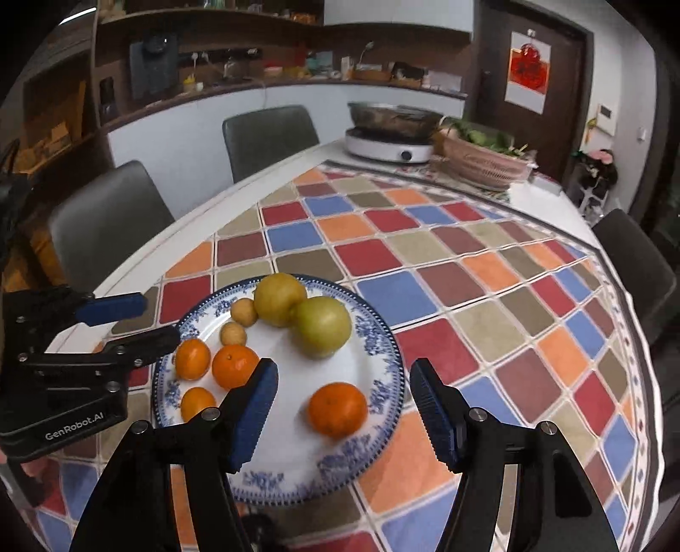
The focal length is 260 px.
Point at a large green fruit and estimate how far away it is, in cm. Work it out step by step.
Position in the image: (322, 322)
Endpoints: (322, 296), (322, 357)
Size in pixels = 357 - 296 = 61 px
Real size ≈ 4.7 cm
Distance from the camera = focal length * real size / size in pixels = 260 * 4.7 / 61 = 20.0 cm
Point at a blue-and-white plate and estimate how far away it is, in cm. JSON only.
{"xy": [296, 464], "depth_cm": 15.2}
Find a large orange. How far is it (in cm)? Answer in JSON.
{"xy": [338, 409], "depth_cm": 15.8}
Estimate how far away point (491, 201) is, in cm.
49.6
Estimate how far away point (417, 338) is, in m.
0.241
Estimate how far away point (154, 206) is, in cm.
59.7
